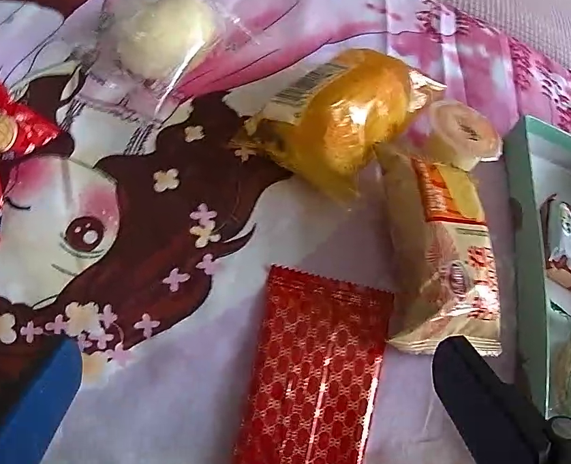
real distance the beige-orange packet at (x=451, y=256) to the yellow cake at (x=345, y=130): 3 in.
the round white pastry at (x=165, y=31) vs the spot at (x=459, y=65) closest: The round white pastry at (x=165, y=31).
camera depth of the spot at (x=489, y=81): 11 in.
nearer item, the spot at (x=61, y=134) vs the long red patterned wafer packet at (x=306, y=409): The long red patterned wafer packet at (x=306, y=409).
